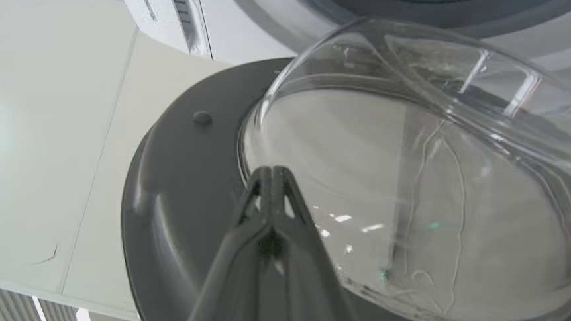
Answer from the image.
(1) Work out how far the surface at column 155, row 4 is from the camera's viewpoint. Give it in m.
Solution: 0.434 m.
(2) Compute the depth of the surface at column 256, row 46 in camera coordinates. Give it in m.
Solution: 0.504 m.
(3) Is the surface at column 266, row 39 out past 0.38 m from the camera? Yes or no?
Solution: Yes.
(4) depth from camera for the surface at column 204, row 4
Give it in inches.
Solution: 16.8 in.
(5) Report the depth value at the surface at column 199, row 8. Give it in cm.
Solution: 43.3 cm.
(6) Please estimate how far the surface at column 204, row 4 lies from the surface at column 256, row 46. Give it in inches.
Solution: 4.1 in.
